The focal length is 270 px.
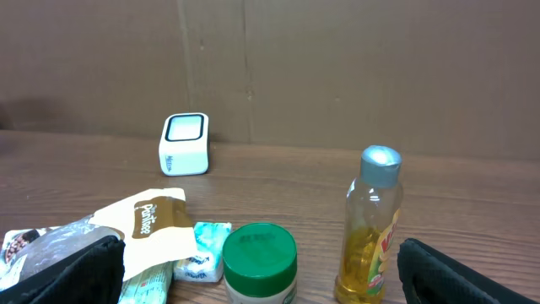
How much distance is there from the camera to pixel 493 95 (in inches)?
19.93

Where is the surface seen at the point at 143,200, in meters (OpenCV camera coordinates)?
(-0.158, 0.063, 0.348)

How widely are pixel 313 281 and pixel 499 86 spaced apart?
0.498 m

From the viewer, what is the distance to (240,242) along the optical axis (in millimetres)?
240

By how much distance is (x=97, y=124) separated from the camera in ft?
2.466

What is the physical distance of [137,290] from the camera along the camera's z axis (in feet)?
0.859

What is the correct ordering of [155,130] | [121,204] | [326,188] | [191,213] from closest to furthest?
[121,204], [191,213], [326,188], [155,130]

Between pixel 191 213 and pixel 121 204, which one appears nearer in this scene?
pixel 121 204

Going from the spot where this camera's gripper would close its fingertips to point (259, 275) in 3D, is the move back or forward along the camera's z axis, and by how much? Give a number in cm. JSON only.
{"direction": "forward", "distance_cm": 11.5}

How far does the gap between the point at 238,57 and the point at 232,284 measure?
0.472 m

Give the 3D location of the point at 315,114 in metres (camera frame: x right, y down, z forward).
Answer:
(0.103, -0.079, 0.596)

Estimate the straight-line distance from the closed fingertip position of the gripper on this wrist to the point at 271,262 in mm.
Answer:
137

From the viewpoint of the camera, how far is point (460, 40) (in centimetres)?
48.1

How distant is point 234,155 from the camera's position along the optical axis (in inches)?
23.76

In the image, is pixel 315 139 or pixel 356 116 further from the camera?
pixel 315 139

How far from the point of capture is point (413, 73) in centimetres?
51.9

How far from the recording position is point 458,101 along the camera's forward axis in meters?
0.523

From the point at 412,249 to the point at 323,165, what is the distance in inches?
18.46

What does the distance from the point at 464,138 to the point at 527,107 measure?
11.0 cm

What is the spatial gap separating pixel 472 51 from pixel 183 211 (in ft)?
1.815

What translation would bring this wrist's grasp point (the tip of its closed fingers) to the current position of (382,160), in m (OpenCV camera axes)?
(0.089, -0.028, 0.117)

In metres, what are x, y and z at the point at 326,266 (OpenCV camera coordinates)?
(0.069, 0.135, 0.320)

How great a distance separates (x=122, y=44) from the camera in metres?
0.630

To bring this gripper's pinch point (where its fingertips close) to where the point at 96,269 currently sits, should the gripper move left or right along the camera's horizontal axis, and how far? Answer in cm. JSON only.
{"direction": "left", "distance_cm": 5.0}

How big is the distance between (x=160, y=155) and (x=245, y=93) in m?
0.229

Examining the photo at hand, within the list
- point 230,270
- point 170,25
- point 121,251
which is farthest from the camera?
point 170,25

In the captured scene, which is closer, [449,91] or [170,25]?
[449,91]
